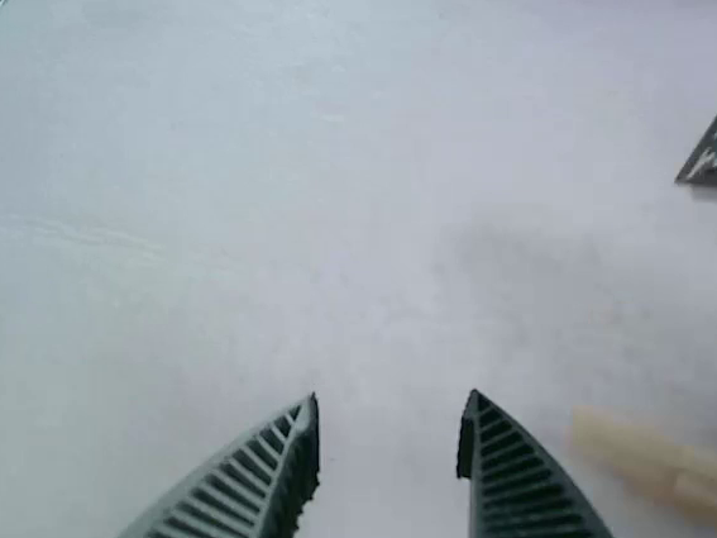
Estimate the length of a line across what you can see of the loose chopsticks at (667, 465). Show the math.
True size ≈ 2.1 cm
Edge pixels: (654, 501), (677, 442)
Apparent size = √((677 − 654)² + (501 − 442)²) = 63 px
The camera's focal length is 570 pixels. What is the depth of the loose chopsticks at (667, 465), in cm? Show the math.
Distance = focal length × true size ÷ apparent size = 570 × 2.1 ÷ 63 = 19.0 cm
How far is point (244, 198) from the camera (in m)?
0.256
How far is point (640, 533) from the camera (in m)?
0.178
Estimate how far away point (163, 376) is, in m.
0.222
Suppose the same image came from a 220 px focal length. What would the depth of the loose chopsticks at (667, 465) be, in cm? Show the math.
Distance = focal length × true size ÷ apparent size = 220 × 2.1 ÷ 63 = 7.3 cm
